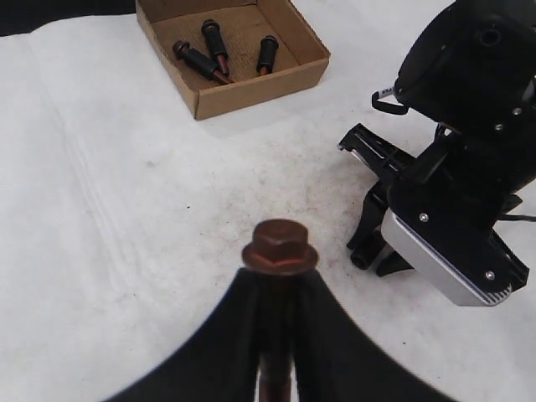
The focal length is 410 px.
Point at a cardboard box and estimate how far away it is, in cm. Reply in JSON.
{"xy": [168, 21], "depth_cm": 47.1}
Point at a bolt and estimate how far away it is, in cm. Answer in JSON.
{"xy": [280, 250], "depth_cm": 10.3}
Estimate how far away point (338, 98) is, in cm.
46.8
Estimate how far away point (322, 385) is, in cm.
6.6
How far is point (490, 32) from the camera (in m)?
0.203
